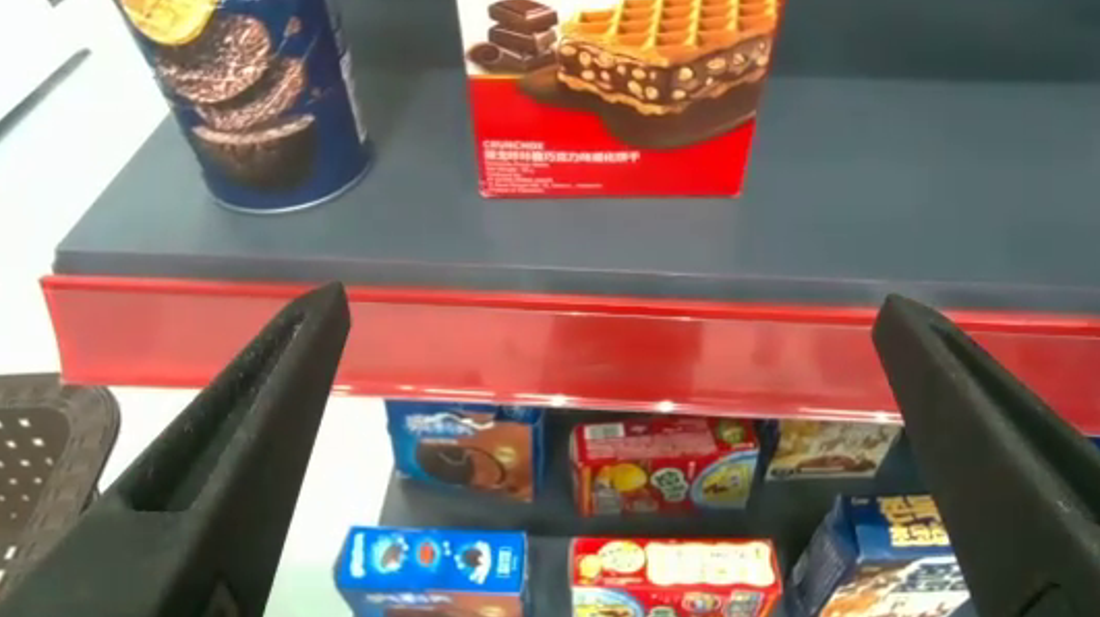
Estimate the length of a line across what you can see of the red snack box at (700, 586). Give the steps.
Actual size ≈ 14.6 cm
Edges: (572, 584), (779, 588)
Size in pixels = √((779 - 572)² + (588 - 584)²) = 207 px
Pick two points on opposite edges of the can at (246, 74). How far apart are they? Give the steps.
Actual size ≈ 6.1 cm
Edges: (171, 102), (342, 39)
Size in pixels = √((342 - 171)² + (102 - 39)²) = 182 px
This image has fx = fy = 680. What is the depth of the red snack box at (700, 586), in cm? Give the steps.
Distance = focal length × actual size / size in pixels = 680 × 14.6 / 207 = 48.0 cm
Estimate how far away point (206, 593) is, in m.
0.078
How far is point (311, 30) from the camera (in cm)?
21.5
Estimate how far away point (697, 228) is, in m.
0.237
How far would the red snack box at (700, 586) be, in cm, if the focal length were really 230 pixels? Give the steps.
Distance = focal length × actual size / size in pixels = 230 × 14.6 / 207 = 16.2 cm
